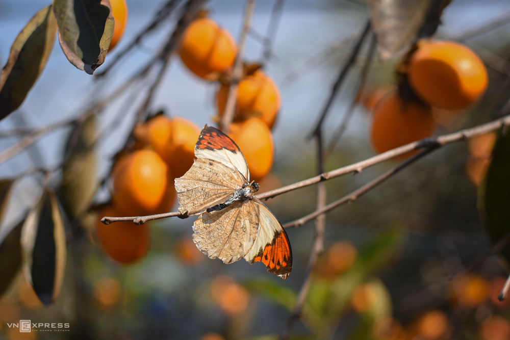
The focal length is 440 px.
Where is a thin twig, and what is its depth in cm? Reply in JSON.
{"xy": [360, 191], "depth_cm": 24.3}
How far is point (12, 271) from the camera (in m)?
0.334
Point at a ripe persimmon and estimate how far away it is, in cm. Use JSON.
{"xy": [447, 75], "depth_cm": 31.5}
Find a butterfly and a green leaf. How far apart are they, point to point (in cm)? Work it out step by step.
Butterfly: pixel (230, 207), depth ~ 19.5 cm
Green leaf: pixel (45, 249), depth ~ 29.5 cm
Gap in the image plane ~ 13.4 cm
Depth gap = 29.5 - 19.5 = 10.0 cm
Straight-line distance = sqrt(gap in the image plane**2 + depth gap**2) = sqrt(13.4**2 + 10.0**2) = 16.7 cm
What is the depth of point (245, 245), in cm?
19.3
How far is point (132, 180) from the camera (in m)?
0.283
